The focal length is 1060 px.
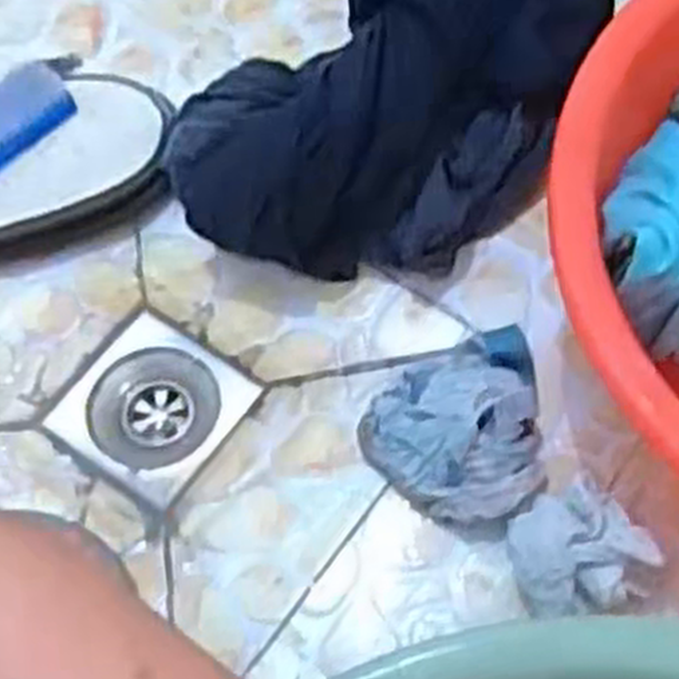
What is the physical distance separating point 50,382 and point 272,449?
144mm

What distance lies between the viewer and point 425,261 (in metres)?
0.660

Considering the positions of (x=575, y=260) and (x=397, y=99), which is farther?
(x=397, y=99)

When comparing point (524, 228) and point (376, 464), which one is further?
point (524, 228)

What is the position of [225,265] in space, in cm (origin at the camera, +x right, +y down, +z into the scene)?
(-6.8, -4.4, 67.3)

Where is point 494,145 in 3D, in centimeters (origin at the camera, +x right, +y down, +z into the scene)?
(9.6, -11.8, 65.3)

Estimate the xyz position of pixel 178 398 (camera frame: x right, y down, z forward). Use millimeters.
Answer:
(-96, 37, 665)

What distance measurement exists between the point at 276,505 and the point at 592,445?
18.8 cm

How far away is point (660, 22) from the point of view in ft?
1.888

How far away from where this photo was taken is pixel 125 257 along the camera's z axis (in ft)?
2.293

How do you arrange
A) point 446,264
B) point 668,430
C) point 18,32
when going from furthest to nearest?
point 18,32 → point 446,264 → point 668,430

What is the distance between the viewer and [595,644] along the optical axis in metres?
0.397

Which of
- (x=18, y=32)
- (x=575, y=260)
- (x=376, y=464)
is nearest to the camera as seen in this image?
(x=575, y=260)

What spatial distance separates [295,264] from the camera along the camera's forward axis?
67.1 centimetres

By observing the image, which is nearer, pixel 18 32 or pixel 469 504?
pixel 469 504

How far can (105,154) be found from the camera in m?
0.674

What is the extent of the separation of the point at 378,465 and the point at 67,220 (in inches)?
9.66

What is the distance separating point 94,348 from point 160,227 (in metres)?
0.088

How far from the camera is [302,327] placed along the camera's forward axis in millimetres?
660

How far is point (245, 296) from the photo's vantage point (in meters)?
0.670

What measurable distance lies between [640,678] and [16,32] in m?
0.599

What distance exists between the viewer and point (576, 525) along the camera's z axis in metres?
0.539

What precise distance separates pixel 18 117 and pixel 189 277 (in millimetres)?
136
